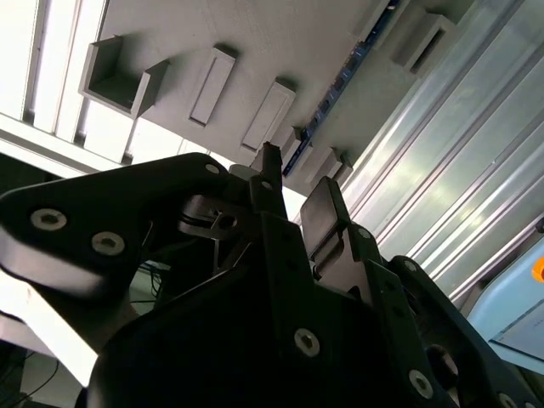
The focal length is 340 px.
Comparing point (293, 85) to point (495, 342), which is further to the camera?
point (495, 342)

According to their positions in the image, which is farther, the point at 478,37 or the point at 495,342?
the point at 495,342

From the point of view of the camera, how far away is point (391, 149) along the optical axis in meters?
0.28

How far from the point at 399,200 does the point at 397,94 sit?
0.10 m

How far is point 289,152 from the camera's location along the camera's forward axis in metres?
0.25

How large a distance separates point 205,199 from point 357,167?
20.6cm

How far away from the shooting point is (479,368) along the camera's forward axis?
0.09 m

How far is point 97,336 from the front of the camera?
0.06 metres

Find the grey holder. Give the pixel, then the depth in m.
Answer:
(213,85), 0.235 m

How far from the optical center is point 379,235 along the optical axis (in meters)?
0.32

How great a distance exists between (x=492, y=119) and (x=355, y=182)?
0.12 meters

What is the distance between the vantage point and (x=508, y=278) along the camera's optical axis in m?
0.31

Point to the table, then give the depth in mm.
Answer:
(476, 153), 276 mm

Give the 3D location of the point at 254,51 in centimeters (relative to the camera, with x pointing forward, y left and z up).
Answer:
(23.2, 1.1, 10.4)

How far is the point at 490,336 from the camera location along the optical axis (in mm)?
344

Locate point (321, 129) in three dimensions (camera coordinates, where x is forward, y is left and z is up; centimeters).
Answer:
(26.1, -3.9, 5.5)

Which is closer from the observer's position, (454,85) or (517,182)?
(454,85)

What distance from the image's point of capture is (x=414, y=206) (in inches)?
11.94

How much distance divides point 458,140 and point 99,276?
0.931 feet
